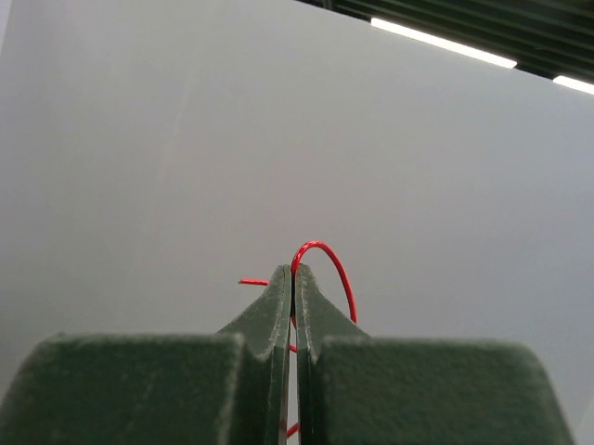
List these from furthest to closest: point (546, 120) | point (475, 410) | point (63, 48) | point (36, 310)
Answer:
point (36, 310) → point (63, 48) → point (546, 120) → point (475, 410)

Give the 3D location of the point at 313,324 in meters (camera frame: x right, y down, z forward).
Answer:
(0.004, 0.023, 0.085)

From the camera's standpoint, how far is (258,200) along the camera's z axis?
63.8cm

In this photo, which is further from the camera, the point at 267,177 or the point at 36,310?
the point at 36,310

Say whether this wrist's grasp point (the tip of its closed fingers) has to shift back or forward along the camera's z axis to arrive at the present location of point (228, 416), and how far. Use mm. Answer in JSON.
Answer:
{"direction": "back", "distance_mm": 115}

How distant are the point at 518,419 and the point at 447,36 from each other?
3.352m

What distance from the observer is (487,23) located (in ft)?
8.221

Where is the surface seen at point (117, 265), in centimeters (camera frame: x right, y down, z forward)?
(-34.1, 7.4, 68.6)

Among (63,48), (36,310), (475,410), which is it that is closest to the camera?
(475,410)

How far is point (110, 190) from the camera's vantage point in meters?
0.675

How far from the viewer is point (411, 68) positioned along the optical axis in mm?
592

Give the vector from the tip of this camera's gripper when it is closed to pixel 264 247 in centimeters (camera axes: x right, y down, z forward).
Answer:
(-5.6, 1.9, 49.4)

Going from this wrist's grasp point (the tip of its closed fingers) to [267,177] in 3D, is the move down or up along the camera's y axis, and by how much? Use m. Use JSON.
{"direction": "up", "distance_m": 0.104}

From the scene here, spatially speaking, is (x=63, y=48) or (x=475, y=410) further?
(x=63, y=48)

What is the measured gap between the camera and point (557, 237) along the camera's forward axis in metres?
0.584

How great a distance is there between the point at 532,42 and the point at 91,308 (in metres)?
2.930

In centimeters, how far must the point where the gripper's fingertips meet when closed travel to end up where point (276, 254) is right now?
49.5

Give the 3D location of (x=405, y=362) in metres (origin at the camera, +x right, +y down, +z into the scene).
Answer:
(0.010, 0.012, 0.033)

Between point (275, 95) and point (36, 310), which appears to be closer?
point (275, 95)

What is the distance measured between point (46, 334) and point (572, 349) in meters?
0.966

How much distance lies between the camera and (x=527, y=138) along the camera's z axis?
57.9cm

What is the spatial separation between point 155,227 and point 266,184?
0.223 m

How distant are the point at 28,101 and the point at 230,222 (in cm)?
46.0

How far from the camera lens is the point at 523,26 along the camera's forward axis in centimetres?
222.1

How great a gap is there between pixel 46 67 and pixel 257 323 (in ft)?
2.675

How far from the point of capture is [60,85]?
674 mm

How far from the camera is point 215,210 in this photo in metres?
0.650
